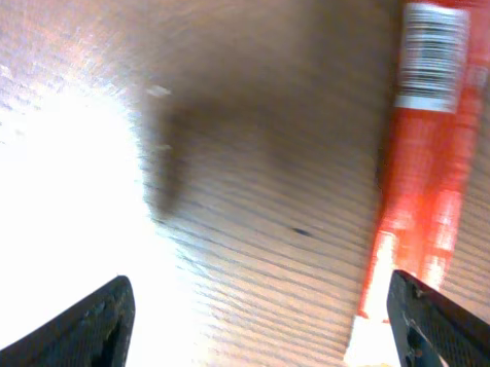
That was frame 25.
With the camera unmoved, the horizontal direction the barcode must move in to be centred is left.
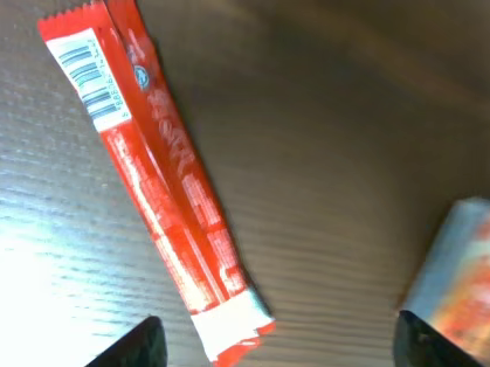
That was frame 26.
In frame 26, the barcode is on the left.
